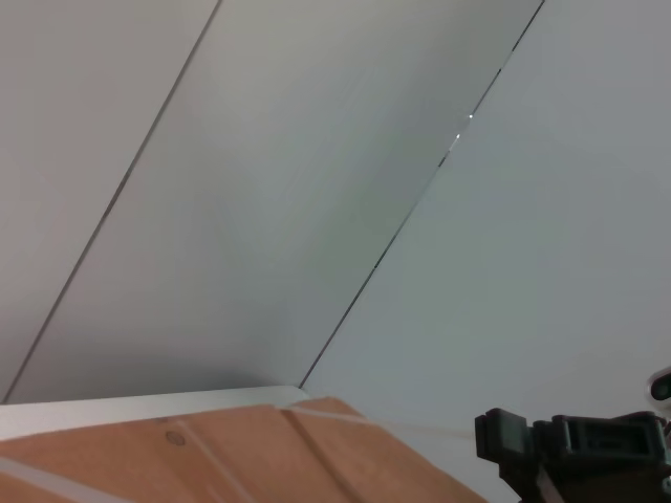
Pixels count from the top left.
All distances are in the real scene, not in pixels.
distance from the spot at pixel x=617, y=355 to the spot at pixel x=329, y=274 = 36.2 cm
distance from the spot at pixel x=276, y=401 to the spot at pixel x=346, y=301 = 16.9 cm
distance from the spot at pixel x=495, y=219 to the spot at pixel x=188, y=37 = 43.9 cm
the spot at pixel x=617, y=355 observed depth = 73.1 cm
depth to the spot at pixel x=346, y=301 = 90.5 cm
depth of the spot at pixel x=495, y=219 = 82.1 cm
